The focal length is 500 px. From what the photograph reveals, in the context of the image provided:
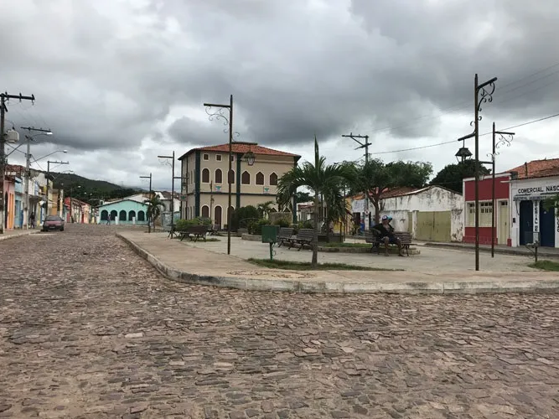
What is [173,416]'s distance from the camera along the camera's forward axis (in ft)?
11.3

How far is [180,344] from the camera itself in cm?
527

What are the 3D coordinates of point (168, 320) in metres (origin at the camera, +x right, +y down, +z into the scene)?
(-1.44, 1.43, 6.47)

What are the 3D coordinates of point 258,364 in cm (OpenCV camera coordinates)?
(-19, 143, 461)

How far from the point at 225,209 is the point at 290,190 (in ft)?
131

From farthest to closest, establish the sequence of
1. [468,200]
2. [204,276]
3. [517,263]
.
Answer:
[468,200] → [517,263] → [204,276]

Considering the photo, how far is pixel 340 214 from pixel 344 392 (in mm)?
11699

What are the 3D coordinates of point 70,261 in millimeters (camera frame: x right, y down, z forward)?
(-6132, 1515, 14791)

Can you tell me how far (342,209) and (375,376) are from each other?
11.4 metres

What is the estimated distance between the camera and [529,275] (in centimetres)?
1181

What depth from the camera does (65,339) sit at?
5443 mm

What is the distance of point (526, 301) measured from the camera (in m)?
8.76

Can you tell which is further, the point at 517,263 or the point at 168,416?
the point at 517,263

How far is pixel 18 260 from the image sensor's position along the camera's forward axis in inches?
584

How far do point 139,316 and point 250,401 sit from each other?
11.2ft

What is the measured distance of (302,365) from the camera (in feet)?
15.1

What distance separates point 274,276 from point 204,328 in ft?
13.8

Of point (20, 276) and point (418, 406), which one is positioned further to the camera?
point (20, 276)

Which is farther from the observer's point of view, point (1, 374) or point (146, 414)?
point (1, 374)

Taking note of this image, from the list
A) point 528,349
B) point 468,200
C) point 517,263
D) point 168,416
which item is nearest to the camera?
point 168,416

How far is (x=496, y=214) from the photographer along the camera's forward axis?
94.1 feet

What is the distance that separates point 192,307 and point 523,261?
45.9 ft

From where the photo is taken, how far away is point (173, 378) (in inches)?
166
